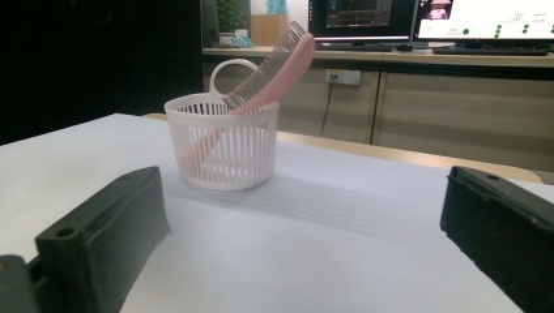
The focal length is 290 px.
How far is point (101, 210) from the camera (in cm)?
6.1
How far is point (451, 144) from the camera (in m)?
1.35
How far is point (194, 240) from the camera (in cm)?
25.6
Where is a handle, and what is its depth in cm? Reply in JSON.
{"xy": [237, 61], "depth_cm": 35.0}
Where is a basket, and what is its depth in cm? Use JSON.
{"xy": [224, 144], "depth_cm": 30.2}
